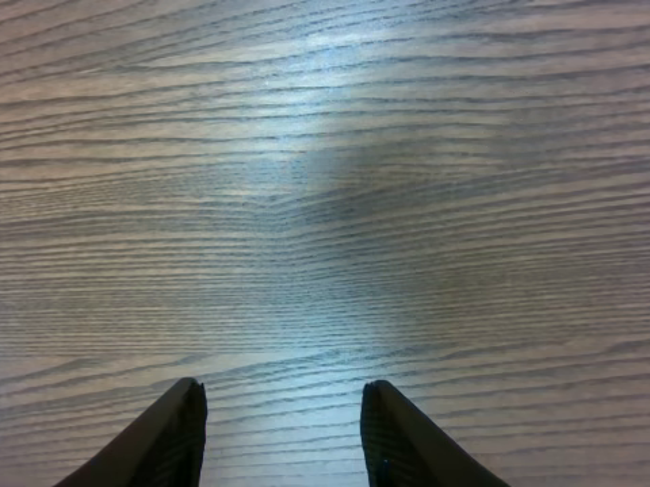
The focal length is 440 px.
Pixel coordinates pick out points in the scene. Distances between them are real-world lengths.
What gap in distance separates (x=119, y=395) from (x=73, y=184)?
136 millimetres

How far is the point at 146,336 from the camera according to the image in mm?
254

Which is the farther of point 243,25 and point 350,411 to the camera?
point 350,411

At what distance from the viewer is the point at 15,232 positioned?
0.238 metres

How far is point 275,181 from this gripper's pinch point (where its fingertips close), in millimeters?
146

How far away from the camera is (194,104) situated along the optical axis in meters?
0.213

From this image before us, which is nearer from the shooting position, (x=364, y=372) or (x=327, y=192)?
(x=327, y=192)

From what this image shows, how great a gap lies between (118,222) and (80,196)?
25mm

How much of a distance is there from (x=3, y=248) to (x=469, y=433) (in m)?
0.294

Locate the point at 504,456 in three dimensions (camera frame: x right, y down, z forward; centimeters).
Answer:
(10.3, 12.4, 26.5)

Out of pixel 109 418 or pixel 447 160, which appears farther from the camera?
pixel 109 418

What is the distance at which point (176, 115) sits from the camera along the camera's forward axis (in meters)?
0.215

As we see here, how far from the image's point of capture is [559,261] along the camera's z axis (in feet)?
0.750

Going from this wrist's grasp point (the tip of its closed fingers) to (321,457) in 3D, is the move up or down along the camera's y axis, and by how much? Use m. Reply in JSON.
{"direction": "down", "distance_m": 0.098}

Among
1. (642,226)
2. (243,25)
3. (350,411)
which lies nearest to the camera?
(243,25)

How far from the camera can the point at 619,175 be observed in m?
0.216

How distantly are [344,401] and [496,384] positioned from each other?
0.084 m

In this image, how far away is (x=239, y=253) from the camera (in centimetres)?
23.6

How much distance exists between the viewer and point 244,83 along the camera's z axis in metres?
0.210

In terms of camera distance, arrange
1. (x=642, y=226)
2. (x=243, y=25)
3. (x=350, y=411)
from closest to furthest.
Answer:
(x=243, y=25) → (x=642, y=226) → (x=350, y=411)

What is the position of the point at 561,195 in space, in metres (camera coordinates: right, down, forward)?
(0.111, -0.023, 0.219)

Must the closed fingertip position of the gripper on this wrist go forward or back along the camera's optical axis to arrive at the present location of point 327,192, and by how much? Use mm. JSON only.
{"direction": "forward", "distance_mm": 129}

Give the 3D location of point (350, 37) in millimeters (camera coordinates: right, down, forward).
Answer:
(11, -95, 202)

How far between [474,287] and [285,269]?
0.324 ft

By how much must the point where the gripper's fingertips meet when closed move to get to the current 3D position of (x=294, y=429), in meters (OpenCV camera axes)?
(-0.009, 0.079, 0.173)

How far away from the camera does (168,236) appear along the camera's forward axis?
0.770 ft

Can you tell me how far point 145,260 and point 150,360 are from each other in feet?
0.214
